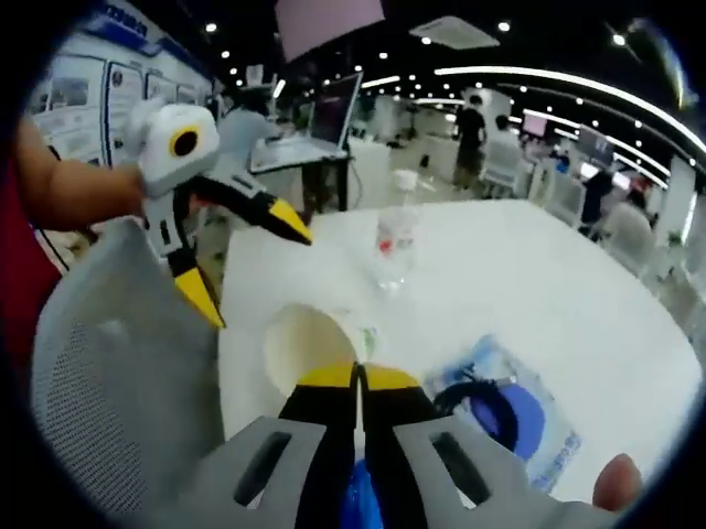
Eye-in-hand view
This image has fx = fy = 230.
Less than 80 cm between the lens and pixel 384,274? yep
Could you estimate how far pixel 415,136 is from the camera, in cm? roughly 454.6 cm
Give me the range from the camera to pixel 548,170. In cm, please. roughly 237.0 cm
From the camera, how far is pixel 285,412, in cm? roughly 6.4 cm
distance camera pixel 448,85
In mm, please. roughly 3671 mm
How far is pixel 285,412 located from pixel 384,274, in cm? roughly 30.4 cm
